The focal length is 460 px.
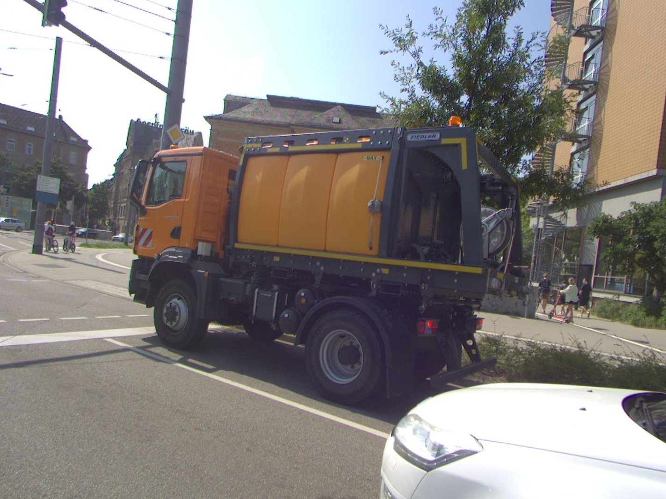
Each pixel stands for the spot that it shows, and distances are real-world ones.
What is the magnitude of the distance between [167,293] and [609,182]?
6.68m

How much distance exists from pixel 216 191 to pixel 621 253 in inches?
894

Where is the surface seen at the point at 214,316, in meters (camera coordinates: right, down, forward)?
(-1.70, 0.93, 6.63)

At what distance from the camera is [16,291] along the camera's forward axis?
35.4ft

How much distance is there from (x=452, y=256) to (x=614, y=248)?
67.1 feet

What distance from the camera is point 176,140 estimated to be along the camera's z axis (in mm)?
12590

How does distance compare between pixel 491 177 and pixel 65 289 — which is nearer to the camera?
pixel 491 177

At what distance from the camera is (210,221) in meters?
7.15

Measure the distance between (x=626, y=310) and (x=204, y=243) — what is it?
21.8m

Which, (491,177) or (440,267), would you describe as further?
(491,177)

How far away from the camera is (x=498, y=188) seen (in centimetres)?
664

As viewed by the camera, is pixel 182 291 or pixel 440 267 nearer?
pixel 440 267

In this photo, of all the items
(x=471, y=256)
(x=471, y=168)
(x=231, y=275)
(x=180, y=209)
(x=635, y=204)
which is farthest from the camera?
(x=635, y=204)

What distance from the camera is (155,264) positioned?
284 inches

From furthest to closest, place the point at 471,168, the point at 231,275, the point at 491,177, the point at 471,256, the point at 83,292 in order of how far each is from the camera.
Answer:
the point at 83,292 > the point at 231,275 > the point at 471,256 > the point at 491,177 > the point at 471,168

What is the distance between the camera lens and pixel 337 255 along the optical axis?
5376 mm

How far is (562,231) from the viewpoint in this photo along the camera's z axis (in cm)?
3234

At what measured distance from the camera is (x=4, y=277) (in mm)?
13331

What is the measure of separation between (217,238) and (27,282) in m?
8.79

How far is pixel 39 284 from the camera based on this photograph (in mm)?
12674

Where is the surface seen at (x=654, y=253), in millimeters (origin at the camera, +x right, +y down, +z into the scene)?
(15957, 184, 22751)

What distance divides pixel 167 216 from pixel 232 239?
1.03 m

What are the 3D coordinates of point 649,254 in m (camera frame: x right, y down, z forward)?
(15.82, 0.26, 22.86)
